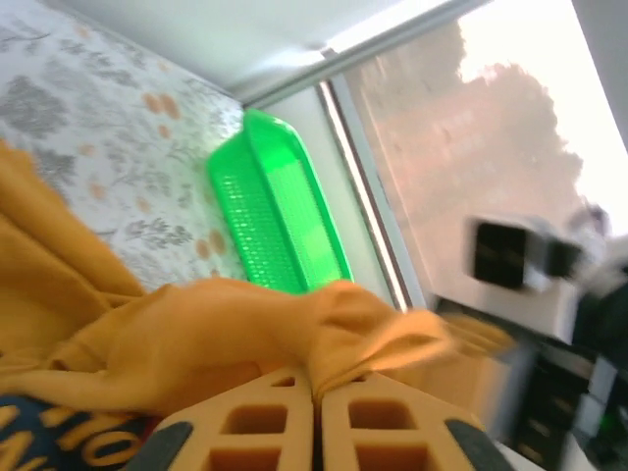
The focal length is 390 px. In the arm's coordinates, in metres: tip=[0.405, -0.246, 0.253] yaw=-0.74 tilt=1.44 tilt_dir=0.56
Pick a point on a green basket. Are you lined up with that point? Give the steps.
Green basket: pixel (270, 211)
Going straight down, the gripper lands: left of the picture
Offset right in the picture ≈ 0.191 m
Offset up in the picture ≈ 0.365 m
Picture right, in the arm's axes = (cos(yaw), sin(yaw)) = (cos(-0.74), sin(-0.74)) = (0.738, -0.674)
Picture up, in the arm's axes = (-sin(yaw), cos(yaw)) = (0.674, 0.738)
Move = offset right × picture right + offset up × picture up = 0.191 × (0.738, -0.674) + 0.365 × (0.674, 0.738) = (0.387, 0.141) m
Goal = tip + move = (0.405, -0.246) + (0.387, 0.141) = (0.792, -0.105) m
Distance to move = √(0.387² + 0.141²) = 0.412 m
Lined up (within 0.02 m)? 0.412 ≥ 0.02, so no
